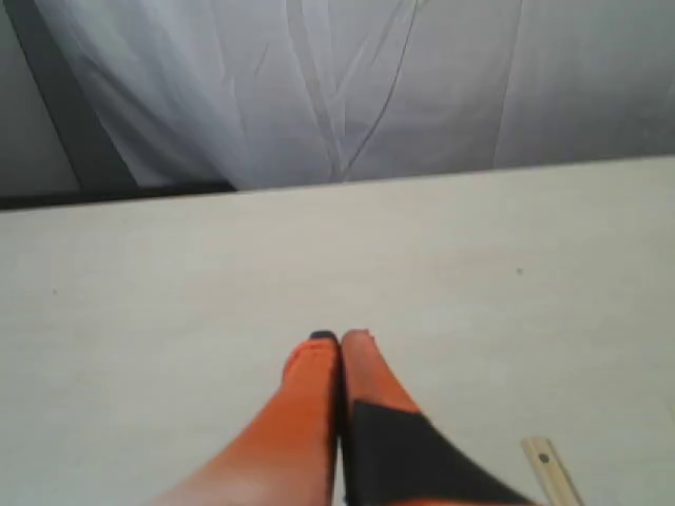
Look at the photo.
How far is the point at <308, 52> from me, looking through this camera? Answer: Estimated at 70.8 centimetres.
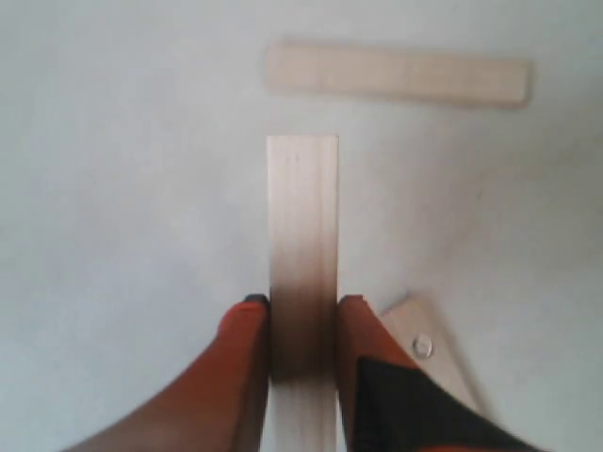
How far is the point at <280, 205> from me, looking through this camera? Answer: Estimated at 10.3 centimetres.
